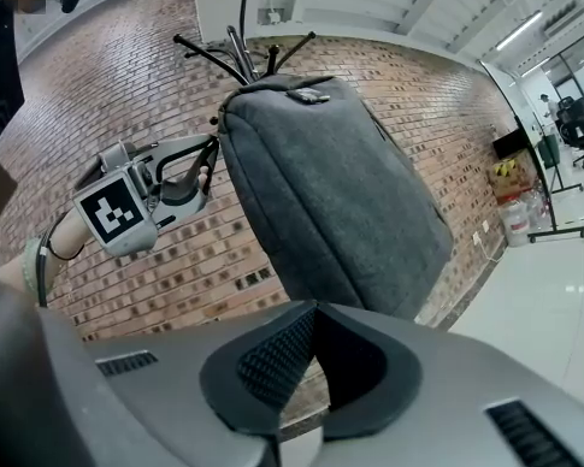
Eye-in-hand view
Find the distance between the spot at pixel (359, 282) and the camera. [centimetres] No need to be exact. Reply in plain English.
I'd say 17 cm.

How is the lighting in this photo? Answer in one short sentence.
The scene is brightly lit, with the floor at the right looking nearly white.

Compare the depth of the backpack at (334, 201) and the spot at pixel (336, 65). Which is farther? Reply in plain English.
The spot at pixel (336, 65) is the farther one.

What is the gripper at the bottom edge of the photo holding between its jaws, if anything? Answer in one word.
Nothing

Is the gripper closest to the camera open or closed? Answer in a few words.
Partly open

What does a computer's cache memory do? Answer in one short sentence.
It keeps frequently used data close at hand so the processor can reach it quickly.

What is the range offset of the spot at pixel (378, 88) behind the spot at pixel (196, 202), in centimetres? No need to be exact. Reply in plain English.
Around 82 cm, I think.

